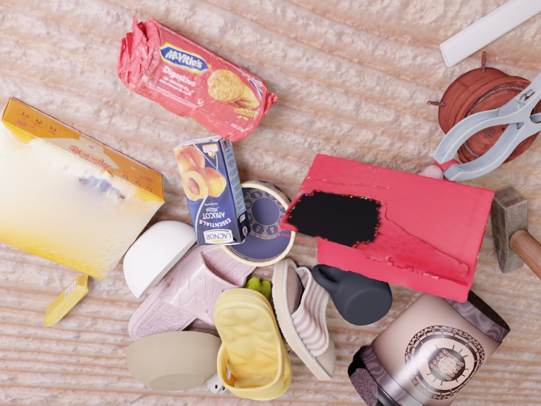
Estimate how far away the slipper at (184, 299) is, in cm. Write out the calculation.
Edge pixels: (217, 247), (135, 340)
Real size parallel to the image plane: about 17.7 cm
Apparent size = sqrt((217 - 135)^2 + (340 - 247)^2) = 124 px
Focal length: about 550 px
Distance = focal length * real size / apparent size = 550 * 17.7 / 124 = 78.5 cm
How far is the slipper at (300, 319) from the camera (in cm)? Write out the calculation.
Edge pixels: (305, 266), (320, 380)
Real size parallel to the image plane: about 17.6 cm
Apparent size = sqrt((320 - 305)^2 + (380 - 266)^2) = 115 px
Distance = focal length * real size / apparent size = 550 * 17.6 / 115 = 84.2 cm
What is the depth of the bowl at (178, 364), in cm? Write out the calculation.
Edge pixels: (126, 362), (217, 357)
Real size parallel to the image plane: about 13.7 cm
Apparent size = sqrt((217 - 126)^2 + (362 - 357)^2) = 91 px
Distance = focal length * real size / apparent size = 550 * 13.7 / 91 = 82.8 cm
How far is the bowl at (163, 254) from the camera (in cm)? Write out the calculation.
Edge pixels: (127, 286), (189, 225)
Real size parallel to the image plane: about 11.1 cm
Apparent size = sqrt((189 - 127)^2 + (286 - 225)^2) = 87 px
Distance = focal length * real size / apparent size = 550 * 11.1 / 87 = 70.2 cm
